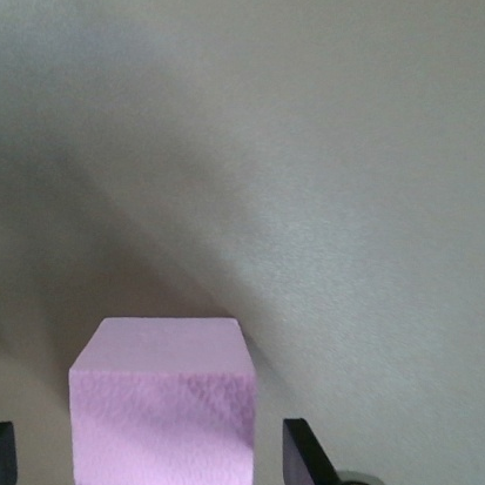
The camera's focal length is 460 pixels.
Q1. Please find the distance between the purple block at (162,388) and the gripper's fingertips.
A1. 37 millimeters

